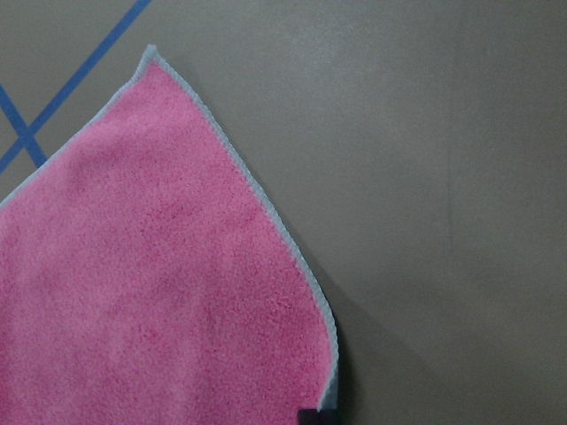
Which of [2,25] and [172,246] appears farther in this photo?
[2,25]

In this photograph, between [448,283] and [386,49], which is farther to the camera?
[386,49]

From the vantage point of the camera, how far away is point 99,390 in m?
0.222

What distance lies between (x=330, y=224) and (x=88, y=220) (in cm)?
14.9

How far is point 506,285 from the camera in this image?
16.8 cm

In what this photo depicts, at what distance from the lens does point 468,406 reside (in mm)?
165

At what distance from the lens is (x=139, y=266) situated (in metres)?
0.227

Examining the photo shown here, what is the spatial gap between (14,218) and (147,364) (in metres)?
0.144

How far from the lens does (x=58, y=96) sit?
286mm

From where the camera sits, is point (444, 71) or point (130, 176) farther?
point (130, 176)

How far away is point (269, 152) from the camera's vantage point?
0.717 ft

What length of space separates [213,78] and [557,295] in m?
0.203

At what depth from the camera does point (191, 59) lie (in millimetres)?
250

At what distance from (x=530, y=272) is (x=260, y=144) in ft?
0.458

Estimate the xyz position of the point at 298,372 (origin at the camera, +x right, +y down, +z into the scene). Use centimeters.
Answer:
(0.7, 7.4, 18.6)

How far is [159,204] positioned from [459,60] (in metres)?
0.172

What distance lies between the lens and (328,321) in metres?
0.188

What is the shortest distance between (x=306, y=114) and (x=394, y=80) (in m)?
0.047

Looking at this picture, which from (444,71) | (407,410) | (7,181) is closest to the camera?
(407,410)

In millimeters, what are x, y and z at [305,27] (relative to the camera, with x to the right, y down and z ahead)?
(12, -102, 226)

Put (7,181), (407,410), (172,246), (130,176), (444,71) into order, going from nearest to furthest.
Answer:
(407,410) < (444,71) < (172,246) < (130,176) < (7,181)

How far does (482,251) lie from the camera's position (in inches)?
6.84

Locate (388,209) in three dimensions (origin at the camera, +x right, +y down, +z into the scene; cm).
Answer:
(4.9, -0.1, 19.1)
